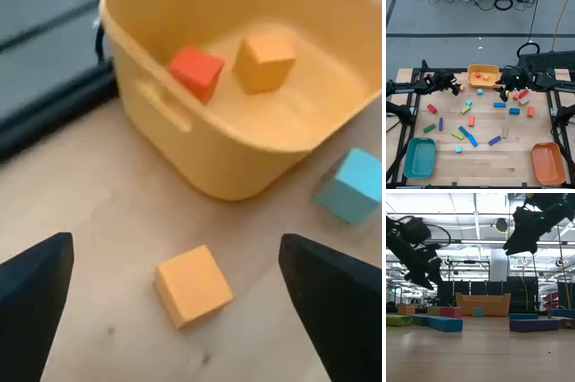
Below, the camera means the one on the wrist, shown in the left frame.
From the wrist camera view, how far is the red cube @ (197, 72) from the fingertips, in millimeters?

160

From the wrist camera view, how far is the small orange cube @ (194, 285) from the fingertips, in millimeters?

63

